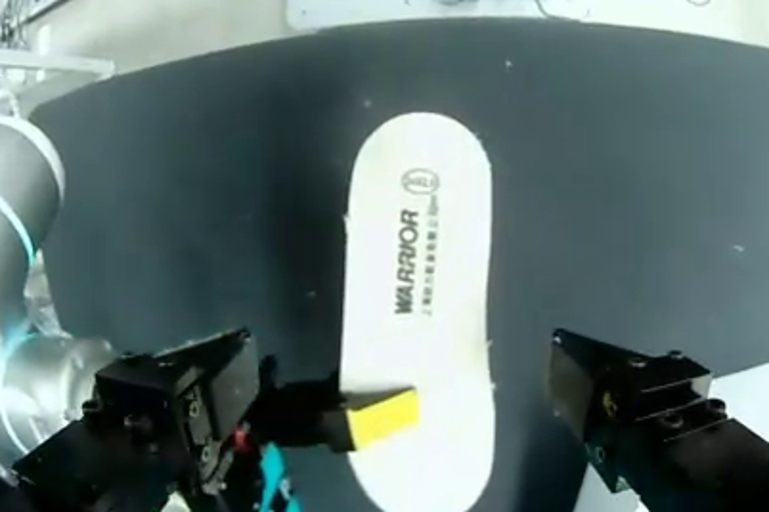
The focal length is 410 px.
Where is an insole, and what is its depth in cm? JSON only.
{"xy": [419, 182], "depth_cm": 18.6}
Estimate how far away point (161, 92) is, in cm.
37.3
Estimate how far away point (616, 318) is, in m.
0.335
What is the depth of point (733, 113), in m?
0.285
